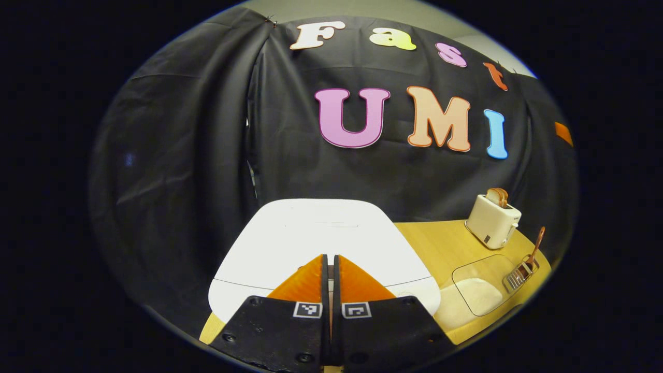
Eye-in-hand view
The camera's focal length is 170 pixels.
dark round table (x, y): Not in the image.
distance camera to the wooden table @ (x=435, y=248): 0.428m.
